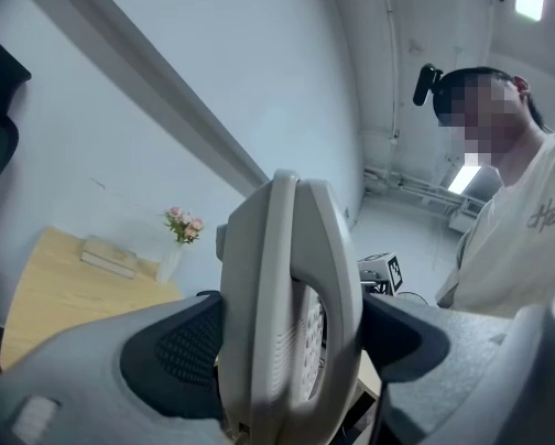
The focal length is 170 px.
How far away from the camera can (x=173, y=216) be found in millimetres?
646

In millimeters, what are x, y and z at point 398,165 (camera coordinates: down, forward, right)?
(-921, 2180, 1930)

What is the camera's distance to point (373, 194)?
305.4cm

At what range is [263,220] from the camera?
0.327 feet

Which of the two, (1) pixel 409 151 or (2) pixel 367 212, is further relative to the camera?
(2) pixel 367 212

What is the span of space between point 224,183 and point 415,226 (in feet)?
10.82

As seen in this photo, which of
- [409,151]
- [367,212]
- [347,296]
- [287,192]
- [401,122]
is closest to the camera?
[347,296]

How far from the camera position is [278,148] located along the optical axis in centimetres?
95.9

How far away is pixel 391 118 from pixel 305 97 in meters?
1.37

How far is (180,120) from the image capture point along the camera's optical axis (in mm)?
658

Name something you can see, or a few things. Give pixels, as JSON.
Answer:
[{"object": "telephone", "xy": [284, 333]}]

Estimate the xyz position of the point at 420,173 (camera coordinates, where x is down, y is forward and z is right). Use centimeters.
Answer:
(-77.6, 200.6, 224.1)

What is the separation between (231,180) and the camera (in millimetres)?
1001

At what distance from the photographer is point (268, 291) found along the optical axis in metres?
0.09

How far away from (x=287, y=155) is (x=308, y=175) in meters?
0.34

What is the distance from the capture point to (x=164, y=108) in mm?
585

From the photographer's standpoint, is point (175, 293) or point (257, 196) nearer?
point (257, 196)

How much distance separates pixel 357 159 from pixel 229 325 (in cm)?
253.8
